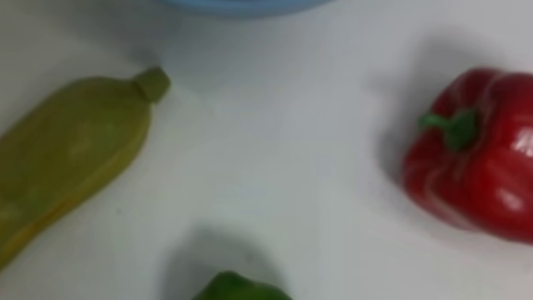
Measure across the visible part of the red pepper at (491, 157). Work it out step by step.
Physical span ≈ 5.7 cm
Edges: (482, 230), (502, 72)
Span in pixels = √((502 − 482)² + (230 − 72)²) = 159 px
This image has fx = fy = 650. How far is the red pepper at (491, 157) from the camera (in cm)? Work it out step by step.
Distance from the camera = focal length × physical span / span in pixels = 650 × 5.7 / 159 = 23.3 cm
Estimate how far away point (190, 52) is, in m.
0.302
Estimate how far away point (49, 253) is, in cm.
30.8
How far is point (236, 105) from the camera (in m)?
0.299
